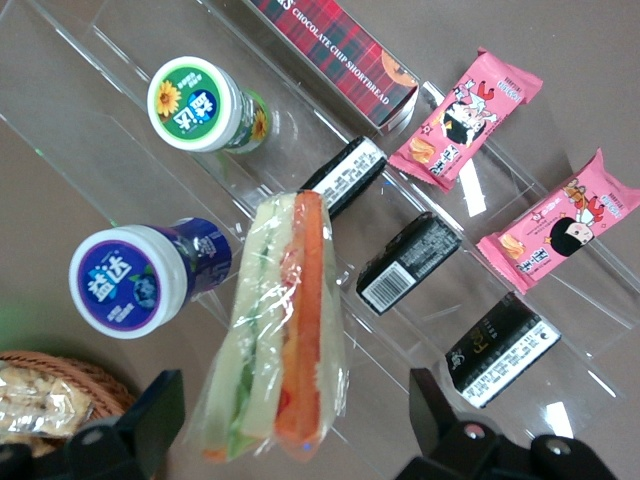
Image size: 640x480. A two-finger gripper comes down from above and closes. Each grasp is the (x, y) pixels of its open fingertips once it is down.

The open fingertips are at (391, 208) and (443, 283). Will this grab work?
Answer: Yes

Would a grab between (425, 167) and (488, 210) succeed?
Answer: No

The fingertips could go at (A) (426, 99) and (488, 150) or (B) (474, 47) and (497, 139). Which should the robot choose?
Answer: B

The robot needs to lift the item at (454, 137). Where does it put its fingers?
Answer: [[459, 55], [496, 139]]

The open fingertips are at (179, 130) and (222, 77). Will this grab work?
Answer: No

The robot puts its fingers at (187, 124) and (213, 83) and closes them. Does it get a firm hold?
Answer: No

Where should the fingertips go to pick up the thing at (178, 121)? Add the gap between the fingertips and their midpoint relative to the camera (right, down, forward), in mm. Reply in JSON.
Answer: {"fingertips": [[192, 166], [229, 57]], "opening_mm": 76, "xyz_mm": [-76, -85, 257]}

